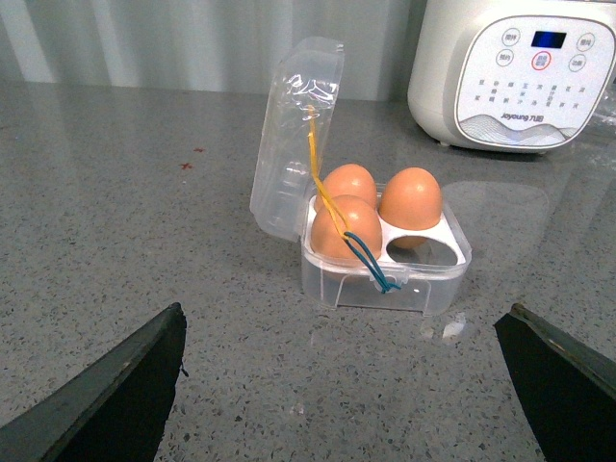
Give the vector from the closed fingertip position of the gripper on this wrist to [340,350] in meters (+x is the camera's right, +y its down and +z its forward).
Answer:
(0.009, 0.039, 0.104)

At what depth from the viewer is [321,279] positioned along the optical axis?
22.1 cm

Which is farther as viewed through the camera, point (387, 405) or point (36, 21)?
point (36, 21)

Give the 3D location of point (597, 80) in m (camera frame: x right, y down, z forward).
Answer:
(0.303, -0.164, 0.398)

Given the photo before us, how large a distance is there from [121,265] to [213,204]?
3.93 inches

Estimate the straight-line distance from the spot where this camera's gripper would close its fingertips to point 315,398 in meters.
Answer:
0.096

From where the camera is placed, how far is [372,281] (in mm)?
219

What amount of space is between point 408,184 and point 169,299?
168 mm

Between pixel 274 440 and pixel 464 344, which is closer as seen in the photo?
pixel 274 440

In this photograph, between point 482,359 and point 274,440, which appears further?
point 482,359

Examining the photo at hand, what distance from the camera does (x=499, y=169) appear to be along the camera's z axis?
0.439 metres

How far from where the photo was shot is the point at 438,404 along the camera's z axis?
0.180 m

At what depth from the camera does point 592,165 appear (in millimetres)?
467

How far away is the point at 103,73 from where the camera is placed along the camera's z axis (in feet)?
2.241

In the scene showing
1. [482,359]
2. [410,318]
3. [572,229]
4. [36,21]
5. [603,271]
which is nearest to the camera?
[482,359]

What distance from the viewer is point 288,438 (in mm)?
164

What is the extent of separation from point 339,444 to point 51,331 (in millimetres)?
162

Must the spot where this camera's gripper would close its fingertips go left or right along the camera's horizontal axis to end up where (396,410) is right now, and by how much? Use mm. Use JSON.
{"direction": "right", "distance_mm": 32}

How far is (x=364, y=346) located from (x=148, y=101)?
0.572 metres

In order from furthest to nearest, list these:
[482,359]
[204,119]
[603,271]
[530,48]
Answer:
[204,119], [530,48], [603,271], [482,359]

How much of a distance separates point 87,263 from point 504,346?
25.4 centimetres

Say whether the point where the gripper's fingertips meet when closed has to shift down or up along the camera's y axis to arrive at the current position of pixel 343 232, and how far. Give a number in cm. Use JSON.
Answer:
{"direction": "up", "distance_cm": 2.4}

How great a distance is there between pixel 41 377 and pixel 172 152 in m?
0.299

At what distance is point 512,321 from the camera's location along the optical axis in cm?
9.6

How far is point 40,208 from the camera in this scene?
1.031 ft

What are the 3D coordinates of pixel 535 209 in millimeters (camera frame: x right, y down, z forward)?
(217, -26, 362)

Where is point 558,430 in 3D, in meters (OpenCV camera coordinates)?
(0.054, 0.041, 0.081)
